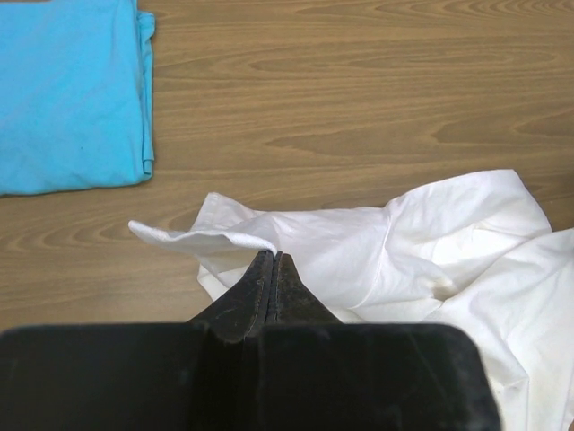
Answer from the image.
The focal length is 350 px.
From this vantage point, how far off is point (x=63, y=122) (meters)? 0.326 meters.
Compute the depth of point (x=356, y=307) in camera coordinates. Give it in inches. 12.8 inches.
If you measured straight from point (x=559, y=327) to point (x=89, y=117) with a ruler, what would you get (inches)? 19.8 inches.
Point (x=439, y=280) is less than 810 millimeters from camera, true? Yes.
